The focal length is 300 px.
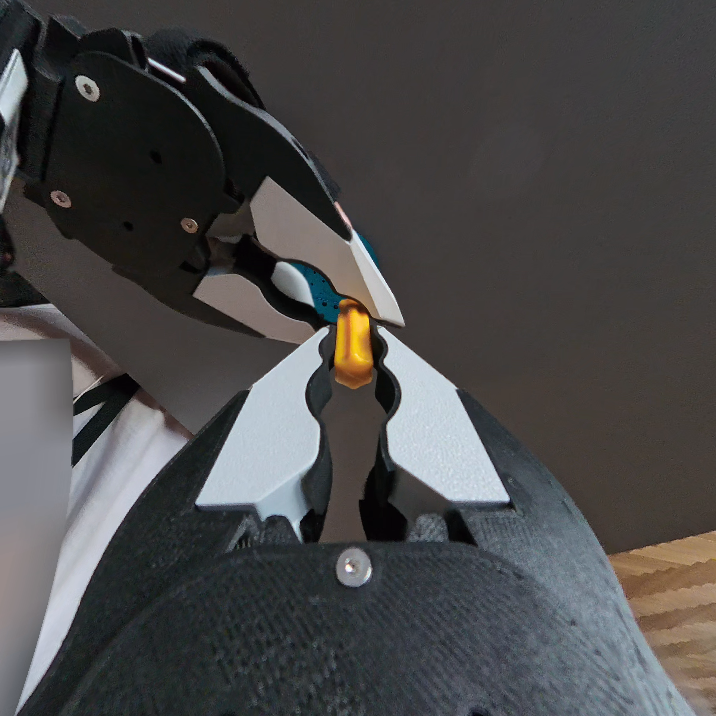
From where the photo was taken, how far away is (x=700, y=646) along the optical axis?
292.7cm

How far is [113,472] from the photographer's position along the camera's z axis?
29.0cm

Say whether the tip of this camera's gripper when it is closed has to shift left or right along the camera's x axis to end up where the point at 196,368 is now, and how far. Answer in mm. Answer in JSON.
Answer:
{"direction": "left", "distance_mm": 159}

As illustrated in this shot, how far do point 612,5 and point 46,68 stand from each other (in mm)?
278

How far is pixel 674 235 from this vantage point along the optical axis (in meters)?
0.231

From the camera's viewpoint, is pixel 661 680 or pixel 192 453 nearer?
pixel 661 680

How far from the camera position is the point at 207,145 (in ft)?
0.329

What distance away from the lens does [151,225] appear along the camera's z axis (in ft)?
0.385

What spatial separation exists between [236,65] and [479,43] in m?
0.152

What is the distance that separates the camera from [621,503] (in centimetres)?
38.4

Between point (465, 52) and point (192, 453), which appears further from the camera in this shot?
point (465, 52)

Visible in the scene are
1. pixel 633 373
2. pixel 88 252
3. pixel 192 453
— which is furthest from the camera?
pixel 633 373

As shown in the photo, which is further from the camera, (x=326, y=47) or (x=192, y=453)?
(x=326, y=47)

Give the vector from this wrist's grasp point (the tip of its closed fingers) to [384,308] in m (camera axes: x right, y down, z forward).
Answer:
(0.016, -0.013, 0.006)

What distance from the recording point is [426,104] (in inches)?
7.73

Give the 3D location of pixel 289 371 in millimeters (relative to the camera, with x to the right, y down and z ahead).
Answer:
(-24, 5, 104)

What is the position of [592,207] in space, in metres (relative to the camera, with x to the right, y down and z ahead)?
(0.174, -0.112, 0.223)

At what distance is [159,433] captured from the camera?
0.336 metres

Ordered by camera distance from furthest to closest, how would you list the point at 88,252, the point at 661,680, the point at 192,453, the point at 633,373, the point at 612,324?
the point at 633,373 → the point at 612,324 → the point at 88,252 → the point at 192,453 → the point at 661,680

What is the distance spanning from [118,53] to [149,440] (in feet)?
1.098

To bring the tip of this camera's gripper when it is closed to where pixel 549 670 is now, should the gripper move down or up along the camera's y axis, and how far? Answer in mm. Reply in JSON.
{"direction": "down", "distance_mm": 55}

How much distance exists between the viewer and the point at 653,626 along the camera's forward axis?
9.226ft

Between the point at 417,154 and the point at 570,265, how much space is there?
0.151m

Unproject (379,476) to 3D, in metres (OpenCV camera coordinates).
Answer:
(0.006, 0.032, 0.082)

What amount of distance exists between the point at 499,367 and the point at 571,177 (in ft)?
0.522

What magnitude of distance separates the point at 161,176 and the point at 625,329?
0.351 meters

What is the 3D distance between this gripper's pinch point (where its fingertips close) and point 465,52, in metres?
0.189
